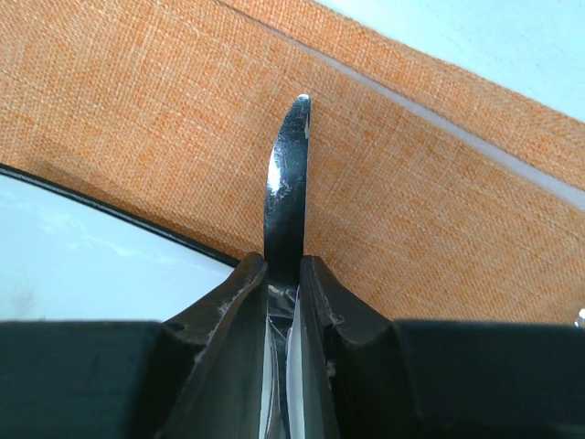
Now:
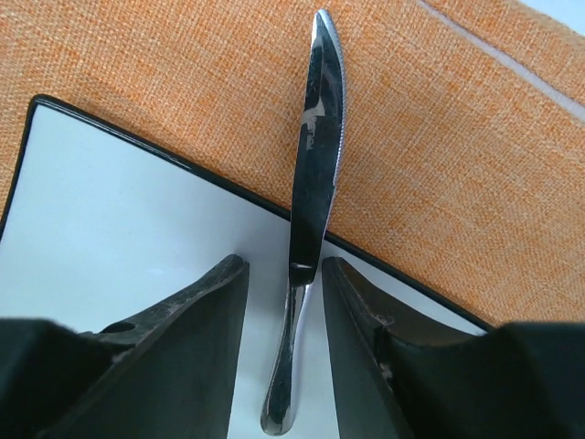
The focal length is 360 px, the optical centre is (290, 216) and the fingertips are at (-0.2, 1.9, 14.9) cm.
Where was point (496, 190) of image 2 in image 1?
[424, 226]
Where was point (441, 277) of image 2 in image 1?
[384, 309]
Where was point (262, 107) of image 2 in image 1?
[196, 160]
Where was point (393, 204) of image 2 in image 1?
[327, 242]
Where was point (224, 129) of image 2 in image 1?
[163, 180]
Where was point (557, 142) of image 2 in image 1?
[473, 180]
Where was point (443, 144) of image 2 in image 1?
[366, 185]
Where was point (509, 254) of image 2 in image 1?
[447, 285]
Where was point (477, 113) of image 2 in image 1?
[394, 157]
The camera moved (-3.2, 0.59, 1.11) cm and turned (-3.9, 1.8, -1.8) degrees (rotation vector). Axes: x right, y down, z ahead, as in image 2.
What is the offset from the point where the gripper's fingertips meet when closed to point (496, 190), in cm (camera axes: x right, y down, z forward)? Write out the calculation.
Match in image 1: (424, 226)
Lens distortion: small
Without the rotation = (424, 226) rotated by (3.9, -1.8, 1.8) degrees = (411, 205)
Shift in x = 411 - 496 = -85 px
Pixels from centre = 411 - 290 = 121 px
Depth = (focal length × move right - pixels from centre × move ahead) / shift = (360 × (-3.2) - 121 × 1.11) / (-85) = (-1152 - 134.31) / (-85) = -1286.31 / (-85) = 15.1 cm
Right of the camera ≈ 8.8 cm
Down from the camera ≈ -1.1 cm
Offset = (right, down, depth) - fingertips = (8.8, -1.1, 15.1) - (-0.2, 1.9, 14.9) = (9.0, -3.0, 0.2) cm
Is that point where the fingertips would close? no
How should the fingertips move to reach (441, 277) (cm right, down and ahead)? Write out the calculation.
Match in image 1: (384, 309)
Lens distortion: small
Without the rotation = (384, 309) rotated by (3.9, -1.8, 1.8) degrees = (368, 285)
Shift in x = 368 - 441 = -73 px
Pixels from centre = 368 - 290 = 78 px
Depth = (focal length × move right - pixels from centre × move ahead) / shift = (360 × (-3.2) - 78 × 1.11) / (-73) = (-1152 - 86.58) / (-73) = -1238.58 / (-73) = 17.0 cm
Right of the camera = (x - centre x) × depth / focal length = (441 - 290) × 17.0 / 360 = 7.1 cm
Down from the camera = (y - centre y) × depth / focal length = (277 - 216) × 17.0 / 360 = 2.9 cm
Offset = (right, down, depth) - fingertips = (7.1, 2.9, 17.0) - (-0.2, 1.9, 14.9) = (7.3, 1.0, 2.1) cm
Is that point where the fingertips would close? no
